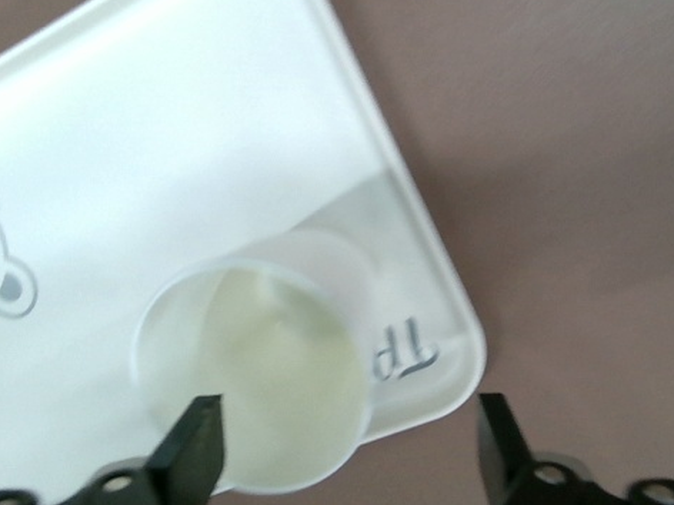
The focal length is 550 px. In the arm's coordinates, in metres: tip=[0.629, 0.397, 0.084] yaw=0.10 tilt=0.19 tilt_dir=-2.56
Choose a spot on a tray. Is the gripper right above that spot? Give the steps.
Tray: at (170, 123)
Spot straight below the gripper: (388, 314)
Offset right in the picture ≈ -0.093 m
Offset up in the picture ≈ 0.082 m
Picture right, in the arm's axes = (cos(yaw), sin(yaw)) = (cos(0.10), sin(0.10)) = (0.995, 0.100)
Picture up, in the arm's axes = (-sin(yaw), cos(yaw)) = (-0.100, 0.995)
Move = offset right × picture right + offset up × picture up = -0.093 × (0.995, 0.100) + 0.082 × (-0.100, 0.995) = (-0.101, 0.072) m
Target = tip + move = (0.629, 0.397) + (-0.101, 0.072) = (0.528, 0.469) m
Length of the move = √((-0.101)² + 0.072²) = 0.124 m
Lined up (within 0.02 m)? 0.124 ≥ 0.02, so no
